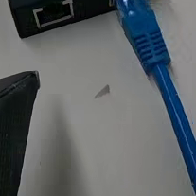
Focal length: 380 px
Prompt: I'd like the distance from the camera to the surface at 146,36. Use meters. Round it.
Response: About 0.13 m from the camera.

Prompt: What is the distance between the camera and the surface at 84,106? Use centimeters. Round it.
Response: Around 13 cm.

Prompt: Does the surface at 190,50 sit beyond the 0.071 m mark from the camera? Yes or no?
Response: Yes

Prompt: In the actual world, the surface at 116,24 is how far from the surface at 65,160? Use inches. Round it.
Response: About 2 in, straight-line.

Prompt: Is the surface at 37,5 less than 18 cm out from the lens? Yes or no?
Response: Yes

